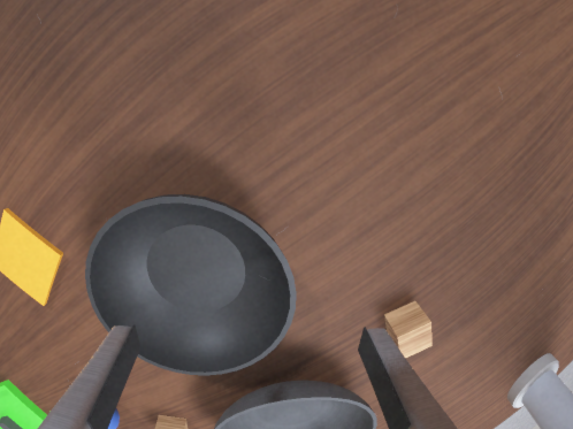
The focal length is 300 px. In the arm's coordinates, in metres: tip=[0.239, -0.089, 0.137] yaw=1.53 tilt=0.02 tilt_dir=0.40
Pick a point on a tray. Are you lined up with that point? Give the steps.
Tray: pixel (16, 414)
Spot straight below the gripper: (249, 235)
Offset right in the picture: about -0.312 m
Offset up in the picture: about -0.282 m
Picture right, in the arm's axes = (cos(yaw), sin(yaw)) = (cos(1.53), sin(1.53)) = (0.041, 0.999)
Picture up, in the arm's axes = (-sin(yaw), cos(yaw)) = (-0.999, 0.041)
Move = offset right * picture right + offset up * picture up = -0.312 * (0.041, 0.999) + (-0.282) * (-0.999, 0.041) = (0.269, -0.323) m
New position = tip + move = (0.239, -0.089) + (0.269, -0.323) = (0.508, -0.412) m
Distance to move = sqrt(0.269^2 + (-0.323)^2) = 0.420 m
Lined up (within 0.02 m)? 0.420 >= 0.02, so no
